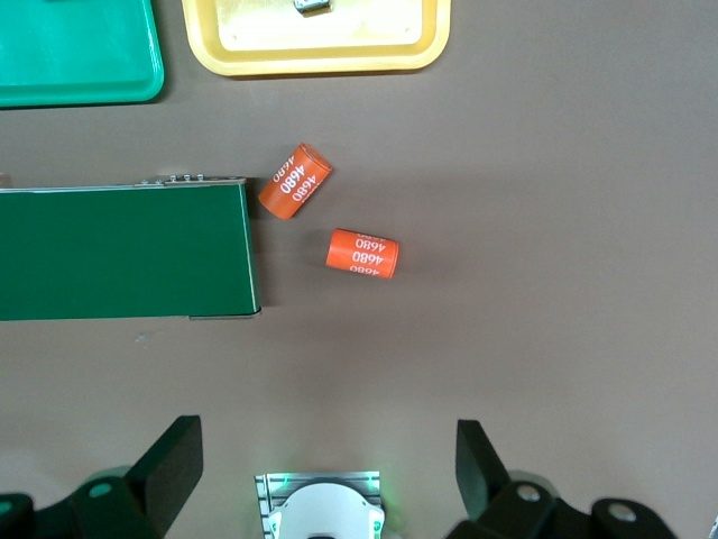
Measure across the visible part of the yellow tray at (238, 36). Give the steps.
Real size ≈ 26.3 cm
Edge pixels: (189, 37), (447, 37)
Apparent size = 447 - 189 = 258 px
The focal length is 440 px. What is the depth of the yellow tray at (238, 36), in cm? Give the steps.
Distance from the camera = focal length · real size / apparent size = 440 · 26.3 / 258 = 44.9 cm
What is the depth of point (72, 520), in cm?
9.6
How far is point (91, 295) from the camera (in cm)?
49.0
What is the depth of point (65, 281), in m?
0.48
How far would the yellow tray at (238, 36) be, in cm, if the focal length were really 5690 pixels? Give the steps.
Distance from the camera = focal length · real size / apparent size = 5690 · 26.3 / 258 = 580.0 cm
